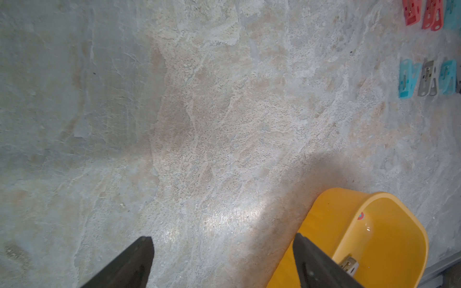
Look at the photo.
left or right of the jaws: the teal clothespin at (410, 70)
Right
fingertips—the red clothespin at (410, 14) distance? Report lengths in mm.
~424 millimetres
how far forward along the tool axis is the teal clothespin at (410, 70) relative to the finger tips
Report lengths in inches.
~9.4 inches
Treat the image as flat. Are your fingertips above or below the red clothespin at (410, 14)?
Below
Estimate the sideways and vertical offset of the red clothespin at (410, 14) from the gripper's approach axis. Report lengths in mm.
Right: 298 millimetres, up: 152 millimetres
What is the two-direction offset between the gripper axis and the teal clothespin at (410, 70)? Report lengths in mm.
Right: 314 millimetres, up: 77 millimetres
